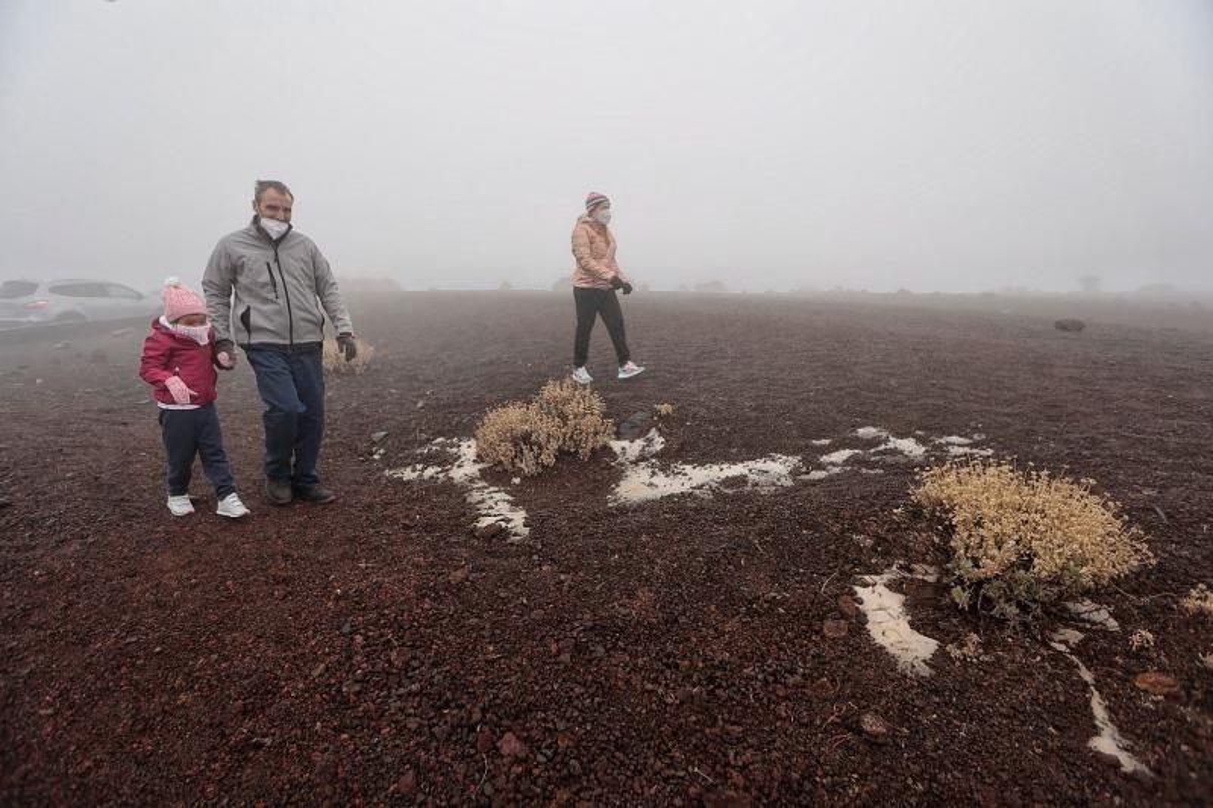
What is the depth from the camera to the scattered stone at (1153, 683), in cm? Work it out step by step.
Edges: (1133, 679), (1179, 687)
Real span across the view ≈ 20.3 cm
Span in pixels = √((1179 - 1133)² + (687 - 679)²) = 47 px
Focal length ≈ 550 px
Distance = focal length × real span / span in pixels = 550 × 20.3 / 47 = 237.6 cm
